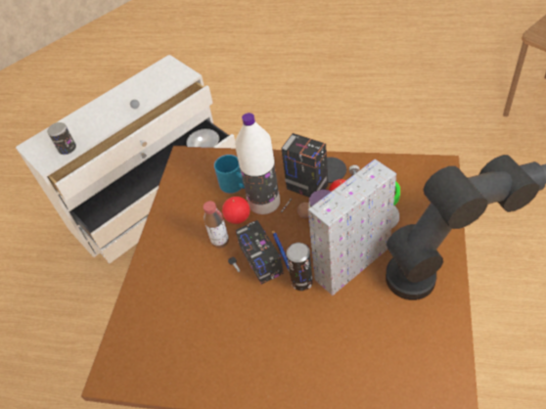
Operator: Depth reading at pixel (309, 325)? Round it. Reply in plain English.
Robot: Measured from the camera, pixel (309, 325) is 1.3 m away.
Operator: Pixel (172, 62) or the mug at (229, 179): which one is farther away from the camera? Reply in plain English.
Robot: Of pixel (172, 62) and the mug at (229, 179), the camera is farther from pixel (172, 62).
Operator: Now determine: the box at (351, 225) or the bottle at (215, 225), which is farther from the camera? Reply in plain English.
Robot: Of the box at (351, 225) and the bottle at (215, 225), the more distant from the viewpoint is the bottle.
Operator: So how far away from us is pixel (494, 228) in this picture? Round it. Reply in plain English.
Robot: The camera sees pixel (494, 228) at a depth of 2.4 m.
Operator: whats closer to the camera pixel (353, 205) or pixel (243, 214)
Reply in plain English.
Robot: Comparing how far pixel (353, 205) and pixel (243, 214) are from the camera, the nearer is pixel (353, 205).
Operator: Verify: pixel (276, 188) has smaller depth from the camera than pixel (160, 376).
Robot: No
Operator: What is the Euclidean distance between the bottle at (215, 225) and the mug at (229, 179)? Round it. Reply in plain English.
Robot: The estimated distance from the mug at (229, 179) to the bottle at (215, 225) is 0.2 m.
